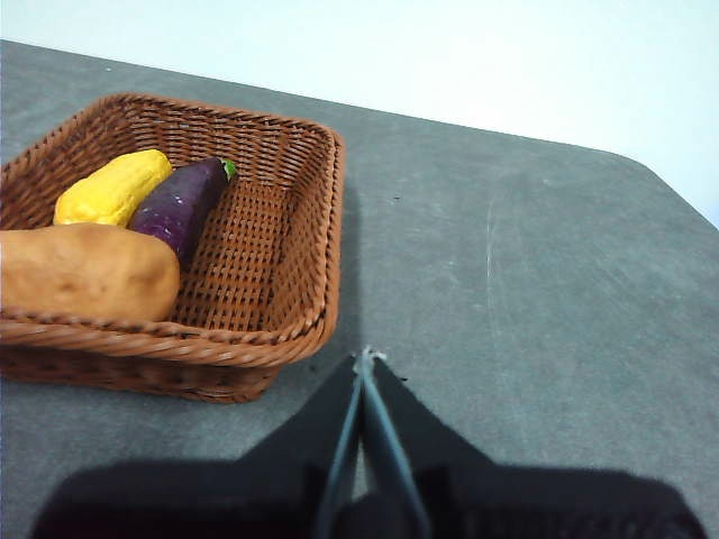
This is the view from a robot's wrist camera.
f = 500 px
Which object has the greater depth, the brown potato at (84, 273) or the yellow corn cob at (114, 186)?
The yellow corn cob
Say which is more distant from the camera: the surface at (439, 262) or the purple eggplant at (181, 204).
The surface at (439, 262)
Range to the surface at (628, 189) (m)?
Approx. 0.628 m
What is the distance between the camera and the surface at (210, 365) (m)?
Approx. 0.222 m
